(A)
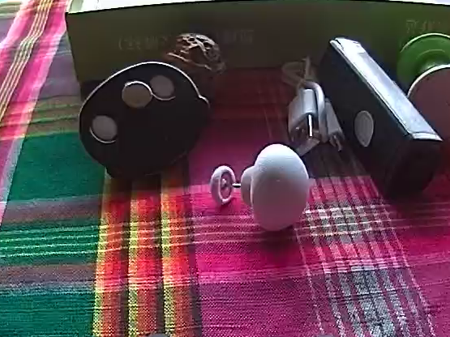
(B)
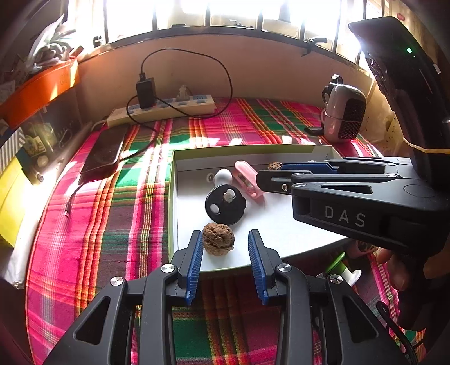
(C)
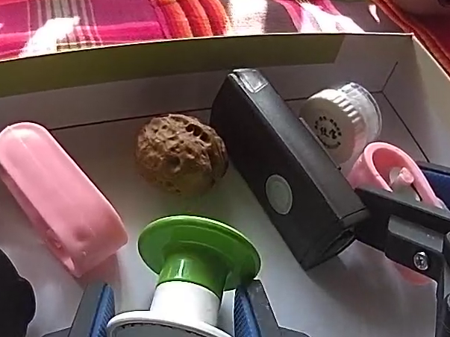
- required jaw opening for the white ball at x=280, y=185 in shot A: 2.1 centimeters
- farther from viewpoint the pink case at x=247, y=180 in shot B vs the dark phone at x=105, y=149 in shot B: the dark phone
